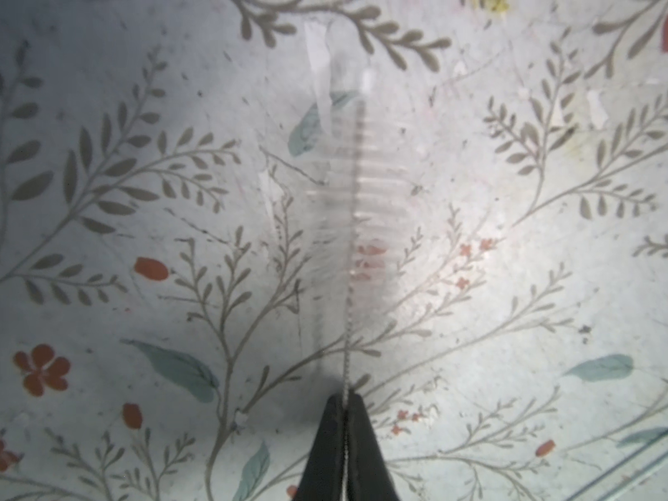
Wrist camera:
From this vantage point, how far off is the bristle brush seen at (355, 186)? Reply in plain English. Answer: It's about 3.1 inches away.
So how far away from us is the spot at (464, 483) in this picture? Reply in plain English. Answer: 4.2 inches, roughly.
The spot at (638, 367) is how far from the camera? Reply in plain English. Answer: It's about 3.8 inches away.
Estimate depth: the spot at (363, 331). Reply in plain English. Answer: Depth: 3.6 inches.
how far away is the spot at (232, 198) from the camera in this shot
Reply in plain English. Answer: Roughly 3.1 inches from the viewpoint.
